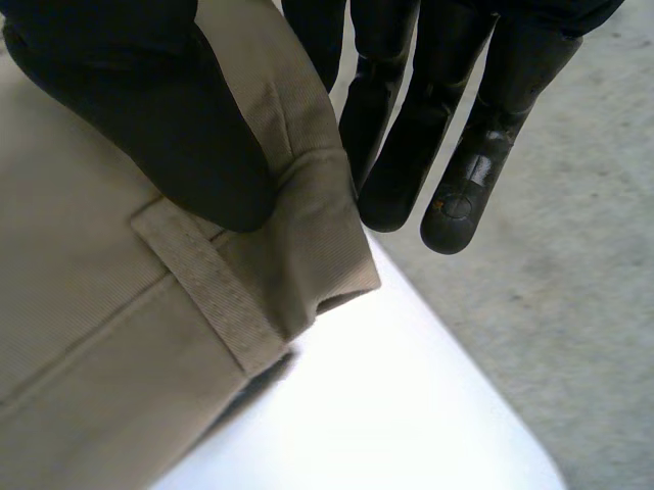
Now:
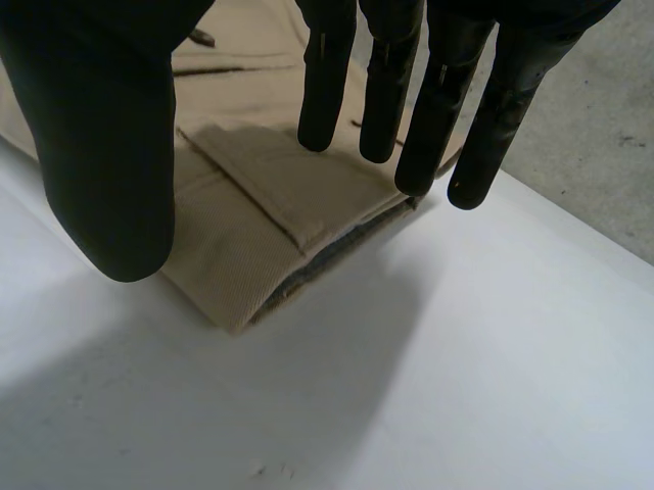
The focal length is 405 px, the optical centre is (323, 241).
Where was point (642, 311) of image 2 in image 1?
[484, 458]
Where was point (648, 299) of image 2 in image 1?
[494, 444]
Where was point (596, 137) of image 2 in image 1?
[494, 287]
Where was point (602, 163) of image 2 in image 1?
[493, 310]
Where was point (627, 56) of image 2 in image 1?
[532, 231]
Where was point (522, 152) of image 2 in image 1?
[433, 278]
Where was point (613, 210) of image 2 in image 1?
[492, 352]
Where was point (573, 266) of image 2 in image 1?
[440, 405]
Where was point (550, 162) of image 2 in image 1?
[453, 295]
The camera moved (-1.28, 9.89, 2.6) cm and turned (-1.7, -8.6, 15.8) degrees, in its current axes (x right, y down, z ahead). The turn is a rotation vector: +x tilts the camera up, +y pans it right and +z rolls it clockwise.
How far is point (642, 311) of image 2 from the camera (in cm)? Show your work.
Match in image 1: (484, 458)
Lens distortion: small
Without the rotation = (484, 458) rotated by (1.7, 8.6, -15.8) degrees = (613, 397)
Shift in y = 397 - 311 = 86 px
Pixels from centre = 397 - 241 = 156 px
Depth = (focal length * move down - pixels from centre * move ahead) / shift = (405 * 9.89 - 156 * 2.6) / 86 = (4005.45 - 405.6) / 86 = 3599.85 / 86 = 41.9 cm
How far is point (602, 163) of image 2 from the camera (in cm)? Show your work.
Match in image 1: (493, 310)
Lens distortion: small
Without the rotation = (493, 310) rotated by (1.7, 8.6, -15.8) degrees = (581, 242)
Shift in y = 242 - 163 = 79 px
Pixels from centre = 242 - 241 = 1 px
Depth = (focal length * move down - pixels from centre * move ahead) / shift = (405 * 9.89 - 1 * 2.6) / 79 = (4005.45 - 2.6) / 79 = 4002.85 / 79 = 50.7 cm
